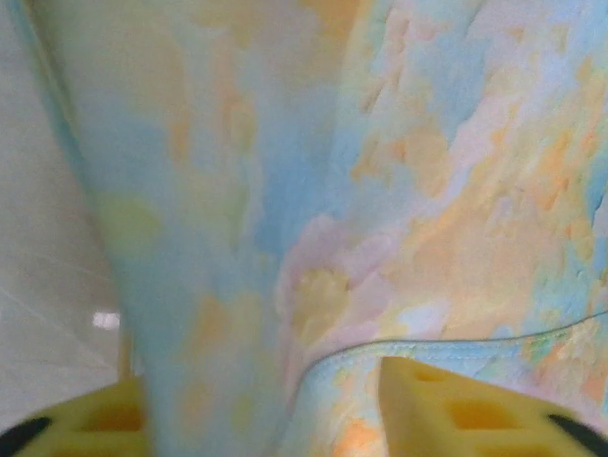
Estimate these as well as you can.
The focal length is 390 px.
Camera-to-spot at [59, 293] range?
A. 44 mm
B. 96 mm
B
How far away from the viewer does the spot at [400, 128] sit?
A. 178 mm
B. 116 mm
B
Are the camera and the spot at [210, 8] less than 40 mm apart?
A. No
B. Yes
A
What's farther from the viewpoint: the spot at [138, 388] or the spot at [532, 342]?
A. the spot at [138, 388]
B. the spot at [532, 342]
B
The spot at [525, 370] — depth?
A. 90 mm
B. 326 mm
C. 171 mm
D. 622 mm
C
